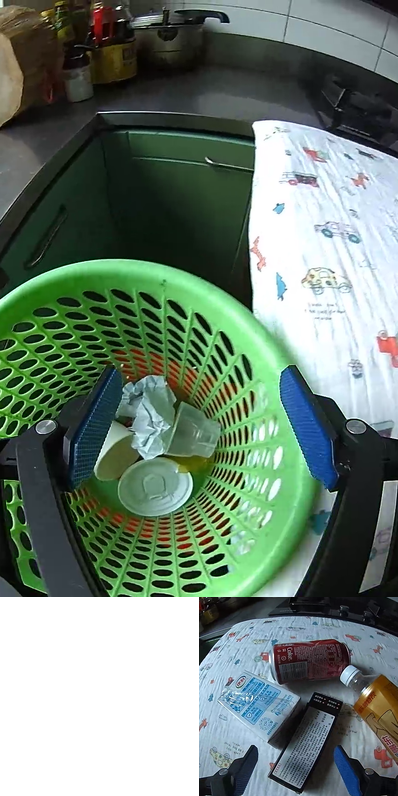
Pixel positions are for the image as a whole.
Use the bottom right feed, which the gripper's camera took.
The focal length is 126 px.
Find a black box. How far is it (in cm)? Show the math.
Pixel: (305, 749)
Edges: (293, 734), (323, 749)
Size in pixels = √((323 - 293)² + (749 - 734)²) = 34 px
True size ≈ 3.9 cm
Distance = focal length × true size / size in pixels = 126 × 3.9 / 34 = 14.5 cm
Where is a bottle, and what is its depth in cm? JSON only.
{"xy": [395, 722], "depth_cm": 10.2}
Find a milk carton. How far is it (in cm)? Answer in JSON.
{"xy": [258, 706], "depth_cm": 14.4}
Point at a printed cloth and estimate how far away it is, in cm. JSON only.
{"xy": [336, 627], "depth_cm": 28.5}
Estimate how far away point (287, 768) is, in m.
0.13
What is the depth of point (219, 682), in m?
0.23
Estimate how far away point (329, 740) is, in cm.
16.0
